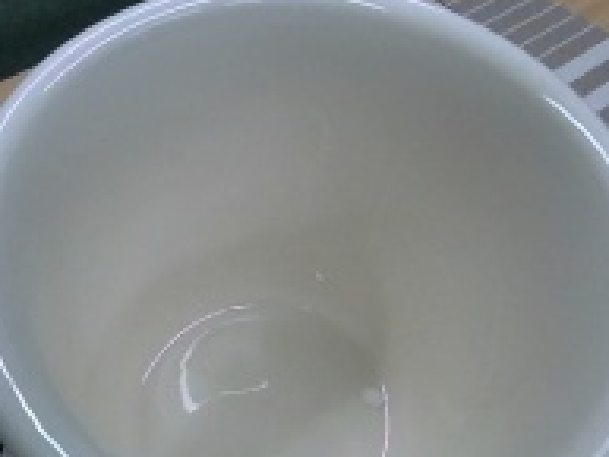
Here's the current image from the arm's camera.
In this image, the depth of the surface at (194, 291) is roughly 11 centimetres.
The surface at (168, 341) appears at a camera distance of 11 centimetres.
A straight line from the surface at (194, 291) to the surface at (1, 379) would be 5 centimetres long.
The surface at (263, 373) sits 11 centimetres from the camera.
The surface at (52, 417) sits 6 centimetres from the camera.
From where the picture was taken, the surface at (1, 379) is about 6 centimetres away.
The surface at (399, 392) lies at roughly 11 centimetres from the camera.
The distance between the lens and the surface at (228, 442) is 10 centimetres.
